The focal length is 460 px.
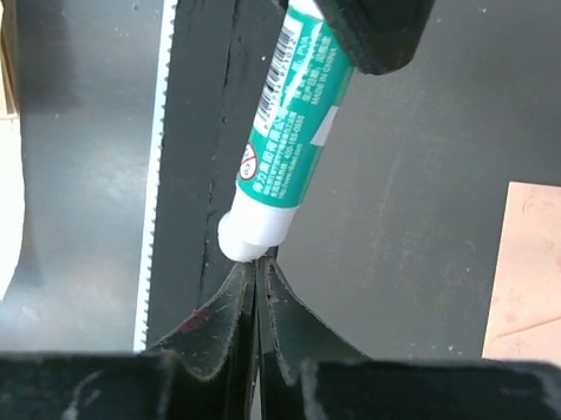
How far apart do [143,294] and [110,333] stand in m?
0.070

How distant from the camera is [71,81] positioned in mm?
411

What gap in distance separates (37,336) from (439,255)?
1.459 feet

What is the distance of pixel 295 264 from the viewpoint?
1.140 feet

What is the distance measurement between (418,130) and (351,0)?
0.722 feet

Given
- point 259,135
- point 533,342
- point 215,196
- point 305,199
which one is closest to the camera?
point 259,135

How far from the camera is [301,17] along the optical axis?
0.099 m

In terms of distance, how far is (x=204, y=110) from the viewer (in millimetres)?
354

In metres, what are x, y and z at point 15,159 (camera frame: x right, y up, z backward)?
(-0.269, 0.051, -0.459)

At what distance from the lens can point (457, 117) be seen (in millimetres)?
279

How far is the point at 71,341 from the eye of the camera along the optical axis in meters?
0.484

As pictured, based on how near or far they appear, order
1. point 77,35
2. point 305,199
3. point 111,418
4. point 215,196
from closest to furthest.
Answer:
point 111,418 → point 305,199 → point 215,196 → point 77,35

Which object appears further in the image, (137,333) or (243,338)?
(137,333)

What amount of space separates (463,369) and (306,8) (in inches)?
3.29

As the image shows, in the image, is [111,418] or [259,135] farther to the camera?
[259,135]

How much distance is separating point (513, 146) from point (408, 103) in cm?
6.6

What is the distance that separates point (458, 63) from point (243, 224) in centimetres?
20.9

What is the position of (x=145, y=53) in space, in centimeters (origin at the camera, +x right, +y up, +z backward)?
(-10.9, 12.7, -36.9)

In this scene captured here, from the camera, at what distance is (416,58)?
28.3 cm

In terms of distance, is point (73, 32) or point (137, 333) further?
point (137, 333)

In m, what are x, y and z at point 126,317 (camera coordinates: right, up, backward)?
(-0.147, -0.103, -0.439)

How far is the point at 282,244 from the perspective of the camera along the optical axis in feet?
1.146

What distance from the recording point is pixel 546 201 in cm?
26.5
